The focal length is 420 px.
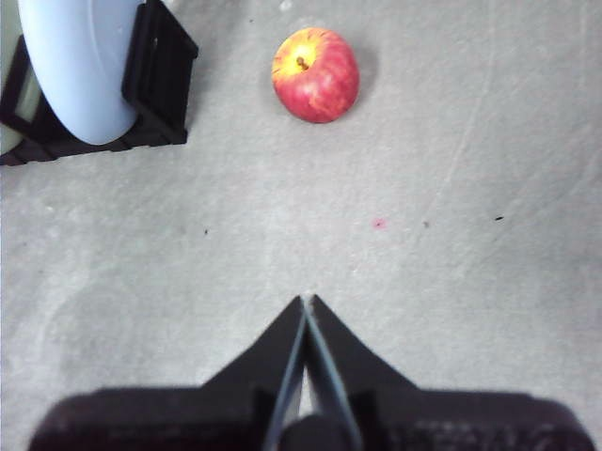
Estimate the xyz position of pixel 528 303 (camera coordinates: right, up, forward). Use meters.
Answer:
(0.155, -0.057, 0.302)

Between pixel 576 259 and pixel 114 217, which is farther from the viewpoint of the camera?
pixel 114 217

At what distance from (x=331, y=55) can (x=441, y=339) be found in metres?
0.235

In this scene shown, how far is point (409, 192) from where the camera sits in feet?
1.157

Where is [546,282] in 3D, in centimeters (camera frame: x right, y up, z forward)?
(16.8, -4.1, 30.3)

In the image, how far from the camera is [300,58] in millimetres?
346

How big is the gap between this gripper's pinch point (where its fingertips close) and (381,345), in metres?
0.207

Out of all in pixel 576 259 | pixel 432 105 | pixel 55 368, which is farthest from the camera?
pixel 55 368

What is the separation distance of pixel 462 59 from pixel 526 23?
0.200 feet

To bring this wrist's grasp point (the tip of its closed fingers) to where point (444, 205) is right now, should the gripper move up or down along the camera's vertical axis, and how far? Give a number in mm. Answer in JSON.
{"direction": "up", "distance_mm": 41}

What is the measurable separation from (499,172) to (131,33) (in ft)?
1.126

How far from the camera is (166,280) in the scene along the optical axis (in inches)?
15.57

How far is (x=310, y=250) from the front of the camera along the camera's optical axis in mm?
362

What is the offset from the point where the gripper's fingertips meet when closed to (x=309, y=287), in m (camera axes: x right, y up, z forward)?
(0.001, -0.027, 0.219)

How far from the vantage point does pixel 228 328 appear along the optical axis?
36.3 cm

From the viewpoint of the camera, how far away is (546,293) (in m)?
0.300

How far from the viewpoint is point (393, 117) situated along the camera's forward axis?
0.378 metres

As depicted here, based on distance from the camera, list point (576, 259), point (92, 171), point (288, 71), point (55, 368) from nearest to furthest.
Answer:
1. point (576, 259)
2. point (288, 71)
3. point (55, 368)
4. point (92, 171)

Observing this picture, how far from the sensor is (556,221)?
313 mm

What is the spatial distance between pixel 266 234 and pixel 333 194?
0.070m

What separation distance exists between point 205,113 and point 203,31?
0.110 m

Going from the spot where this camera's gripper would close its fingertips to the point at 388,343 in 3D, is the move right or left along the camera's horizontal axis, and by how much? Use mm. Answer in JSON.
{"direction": "right", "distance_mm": 60}

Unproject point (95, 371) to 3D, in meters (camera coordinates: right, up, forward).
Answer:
(-0.194, -0.135, 0.389)

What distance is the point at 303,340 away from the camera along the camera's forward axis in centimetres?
10.8

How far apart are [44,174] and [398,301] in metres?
0.420

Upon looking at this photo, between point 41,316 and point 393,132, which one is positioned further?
point 41,316

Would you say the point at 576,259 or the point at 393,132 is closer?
the point at 576,259
